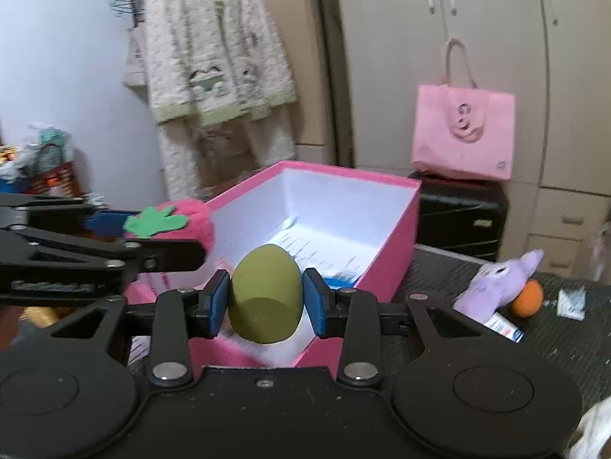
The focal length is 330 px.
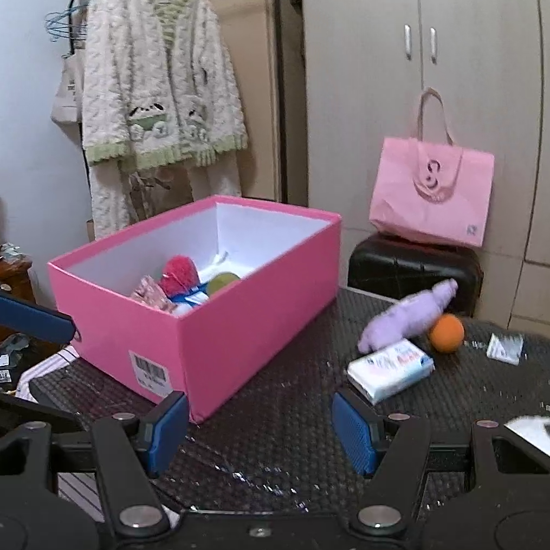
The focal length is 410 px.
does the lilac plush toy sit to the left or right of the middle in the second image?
Right
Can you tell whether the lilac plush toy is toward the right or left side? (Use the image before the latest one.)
Right
